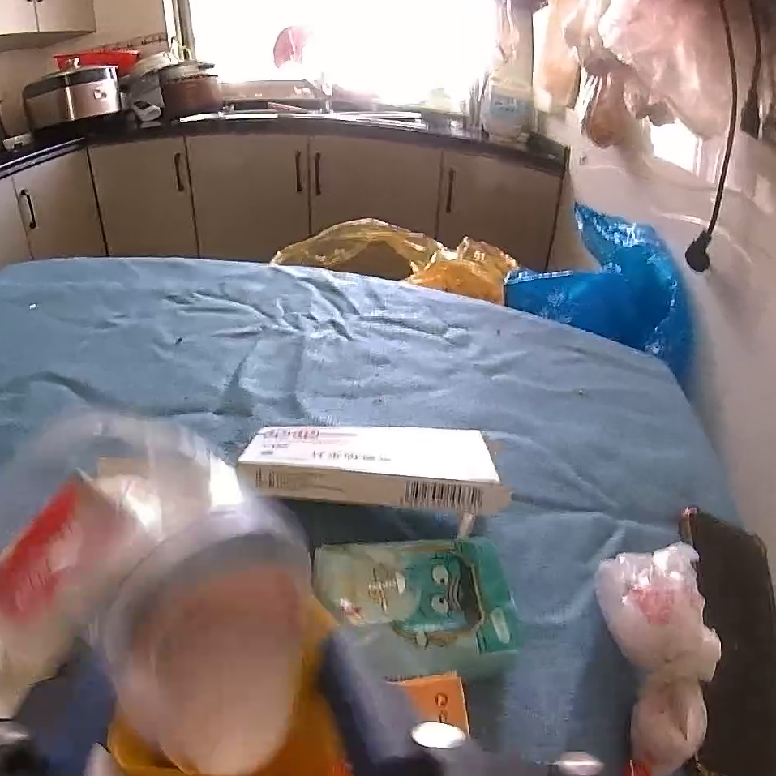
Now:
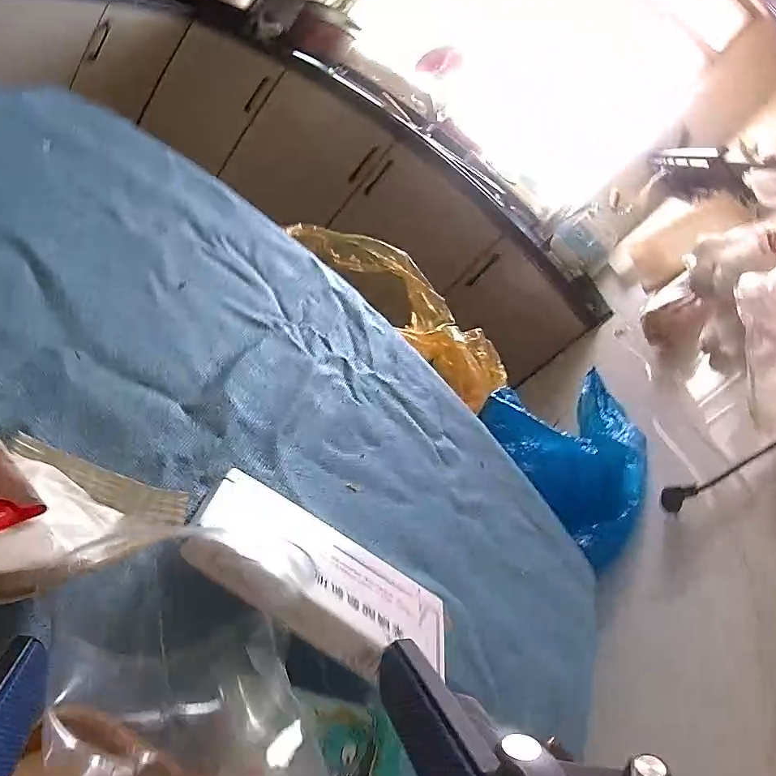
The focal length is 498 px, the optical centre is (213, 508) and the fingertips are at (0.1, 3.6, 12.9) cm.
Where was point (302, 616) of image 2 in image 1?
[341, 486]
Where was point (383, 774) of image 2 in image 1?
[489, 589]
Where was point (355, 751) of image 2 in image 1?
[447, 571]
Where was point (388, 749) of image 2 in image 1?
[485, 564]
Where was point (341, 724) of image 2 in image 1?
[423, 553]
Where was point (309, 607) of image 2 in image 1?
[346, 477]
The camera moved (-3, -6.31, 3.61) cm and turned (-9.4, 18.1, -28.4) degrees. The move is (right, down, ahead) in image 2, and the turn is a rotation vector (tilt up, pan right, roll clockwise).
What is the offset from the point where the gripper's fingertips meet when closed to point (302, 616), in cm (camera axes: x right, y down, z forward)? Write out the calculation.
Same point in image 1: (341, 486)
Lens distortion: small
Without the rotation = (341, 486) rotated by (9.4, -18.1, 28.4) degrees = (202, 432)
Shift in y = 432 − 616 = -184 px
Pixels from centre = 432 − 508 = -76 px
Depth = (focal length × move down − pixels from centre × move ahead) / shift = (498 × (-6.31) − (-76) × 3.61) / (-184) = (-3142.38 − (-274.36)) / (-184) = -2868.02 / (-184) = 15.6 cm
Right of the camera ≈ 2.9 cm
Down from the camera ≈ 3.5 cm
From the fingertips = (right, down, depth) − fingertips = (2.9, 3.5, 15.6) − (0.1, 3.6, 12.9) = (2.8, -0.1, 2.7) cm
Between the fingers? no
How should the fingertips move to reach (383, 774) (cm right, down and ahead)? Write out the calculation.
Same point in image 1: (489, 589)
Lens distortion: too large to triangulate
Depth by eye ≈ 15.3 cm
Right of the camera ≈ 6.1 cm
Down from the camera ≈ 9.6 cm
From the fingertips = (right, down, depth) − fingertips = (6.1, 9.6, 15.3) − (0.1, 3.6, 12.9) = (6.0, 6.0, 2.4) cm
Between the fingers? no
